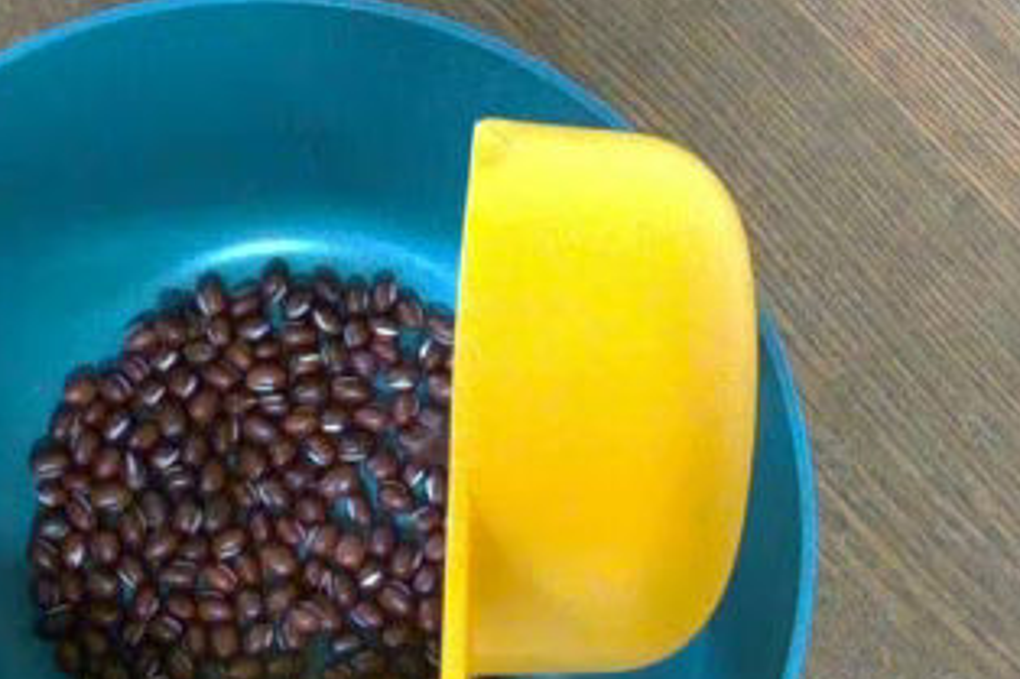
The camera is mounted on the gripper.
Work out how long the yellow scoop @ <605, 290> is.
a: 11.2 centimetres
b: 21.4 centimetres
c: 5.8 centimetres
c

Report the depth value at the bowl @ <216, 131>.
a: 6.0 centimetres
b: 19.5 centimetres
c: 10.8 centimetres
b

